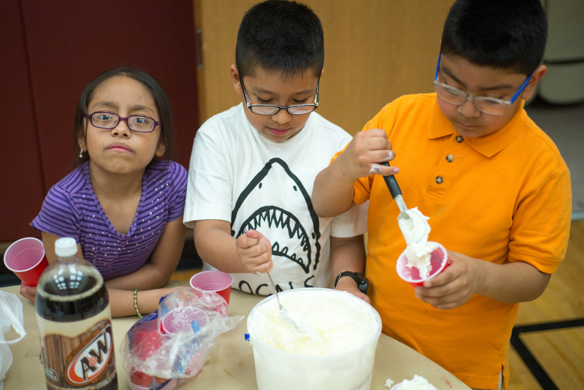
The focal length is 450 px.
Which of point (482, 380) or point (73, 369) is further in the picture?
point (482, 380)

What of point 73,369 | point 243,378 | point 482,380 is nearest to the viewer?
point 73,369

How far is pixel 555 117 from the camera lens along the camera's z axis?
5156 millimetres

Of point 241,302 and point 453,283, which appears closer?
point 453,283

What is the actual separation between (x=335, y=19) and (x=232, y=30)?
62 cm

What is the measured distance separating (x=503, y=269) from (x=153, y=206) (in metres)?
0.95

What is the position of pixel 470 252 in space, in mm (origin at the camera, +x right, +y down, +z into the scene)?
(444, 144, 1112)

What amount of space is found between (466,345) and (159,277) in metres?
0.90

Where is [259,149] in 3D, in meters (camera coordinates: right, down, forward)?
(-0.10, -0.14, 1.37)

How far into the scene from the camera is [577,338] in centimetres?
226

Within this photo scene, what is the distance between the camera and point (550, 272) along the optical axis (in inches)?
41.2

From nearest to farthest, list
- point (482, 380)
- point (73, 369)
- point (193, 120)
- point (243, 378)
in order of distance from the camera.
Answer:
point (73, 369) < point (243, 378) < point (482, 380) < point (193, 120)

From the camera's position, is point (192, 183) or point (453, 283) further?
point (192, 183)

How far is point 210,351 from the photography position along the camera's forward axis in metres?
0.97

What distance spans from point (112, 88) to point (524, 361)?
212cm

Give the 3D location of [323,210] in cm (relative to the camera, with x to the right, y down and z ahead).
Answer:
(9, 4, 127)

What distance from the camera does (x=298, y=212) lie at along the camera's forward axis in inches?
52.4

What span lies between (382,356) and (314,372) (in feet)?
0.95

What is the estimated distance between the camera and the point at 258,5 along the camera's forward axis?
127cm

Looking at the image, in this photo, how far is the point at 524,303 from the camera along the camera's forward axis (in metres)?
2.52

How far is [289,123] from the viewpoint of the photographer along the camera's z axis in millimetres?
1252

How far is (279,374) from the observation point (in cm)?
82

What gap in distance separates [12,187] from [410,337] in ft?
8.45
